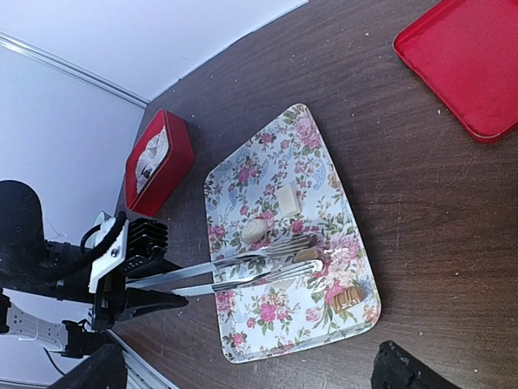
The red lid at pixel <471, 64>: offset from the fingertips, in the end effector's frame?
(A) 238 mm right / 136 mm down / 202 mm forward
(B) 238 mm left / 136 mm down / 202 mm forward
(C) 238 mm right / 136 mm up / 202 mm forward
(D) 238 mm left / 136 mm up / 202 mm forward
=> (C) 238 mm right / 136 mm up / 202 mm forward
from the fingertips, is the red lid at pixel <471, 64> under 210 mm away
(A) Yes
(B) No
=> (B) No
